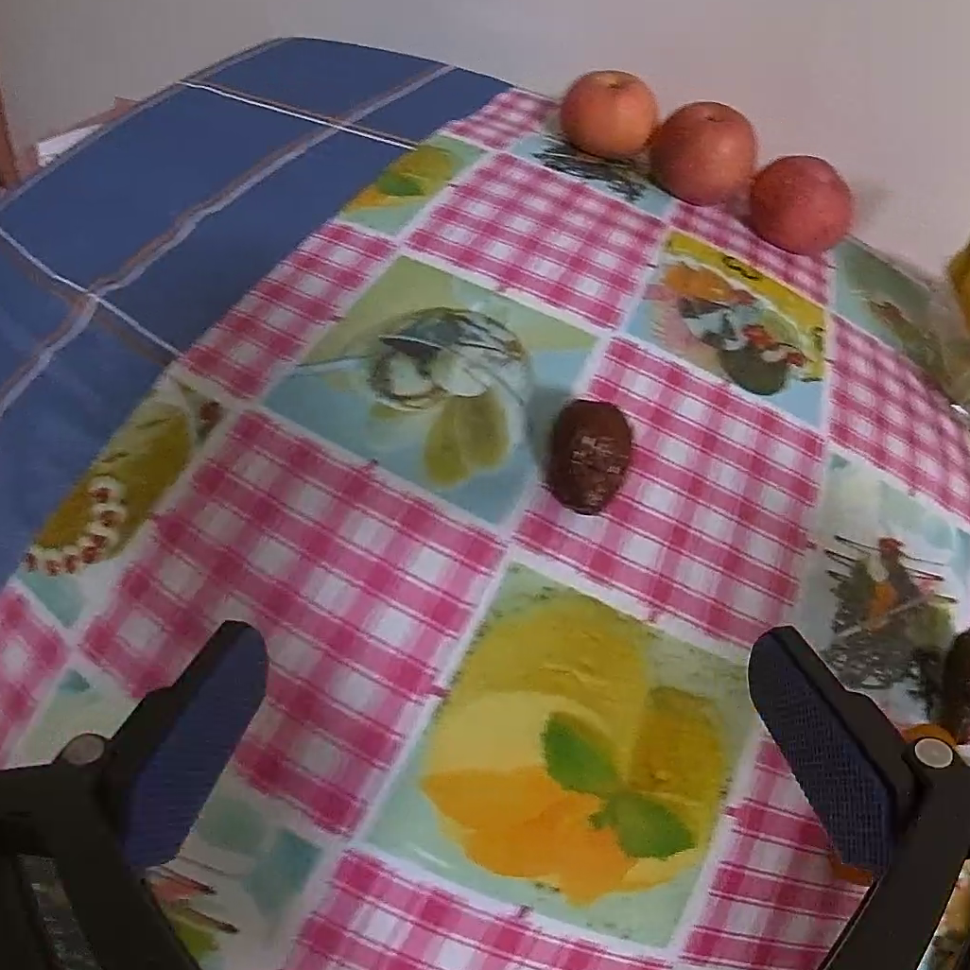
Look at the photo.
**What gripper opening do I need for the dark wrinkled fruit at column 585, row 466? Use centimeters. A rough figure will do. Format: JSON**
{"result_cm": 3}

